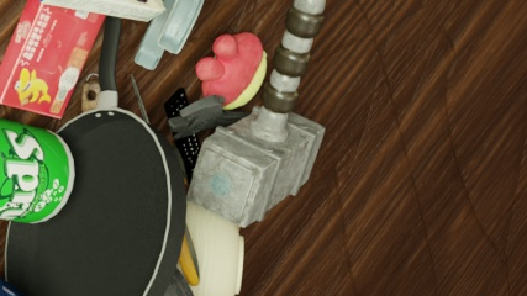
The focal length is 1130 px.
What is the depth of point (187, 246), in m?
1.172
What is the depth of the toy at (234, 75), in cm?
125.3
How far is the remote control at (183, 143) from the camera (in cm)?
127.6
